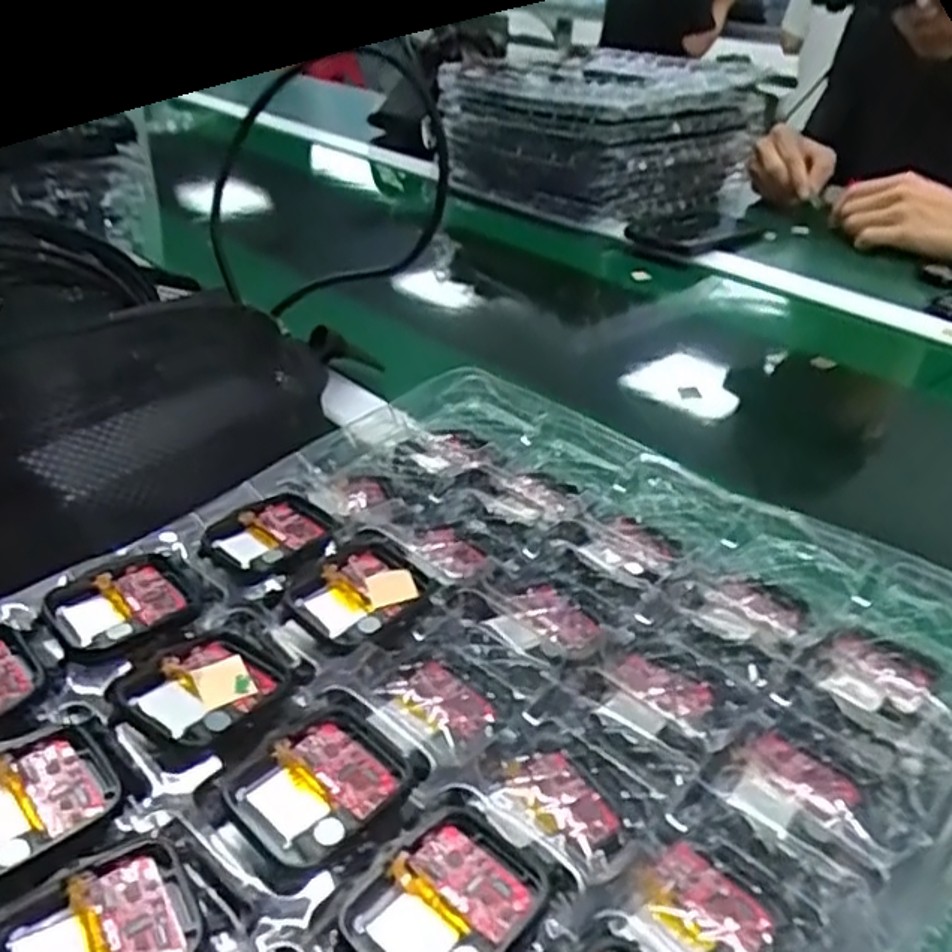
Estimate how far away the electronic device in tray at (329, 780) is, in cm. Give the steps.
Endpoints: (254, 844), (383, 737)
True size ≈ 4.5 cm
Apparent size = √((383 − 254)² + (844 − 737)²) = 168 px
Focal length ≈ 860 px
Depth = focal length × true size ÷ apparent size = 860 × 4.5 ÷ 168 = 23.0 cm
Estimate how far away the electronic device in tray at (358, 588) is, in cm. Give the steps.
Endpoints: (310, 634), (403, 555)
True size ≈ 4.1 cm
Apparent size = √((403 − 310)² + (634 − 555)²) = 122 px
Depth = focal length × true size ÷ apparent size = 860 × 4.1 ÷ 122 = 28.9 cm
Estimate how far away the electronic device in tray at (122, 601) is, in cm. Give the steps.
Endpoints: (54, 634), (186, 571)
True size ≈ 4.7 cm
Apparent size = √((186 − 54)² + (634 − 571)²) = 146 px
Depth = focal length × true size ÷ apparent size = 860 × 4.7 ÷ 146 = 27.7 cm
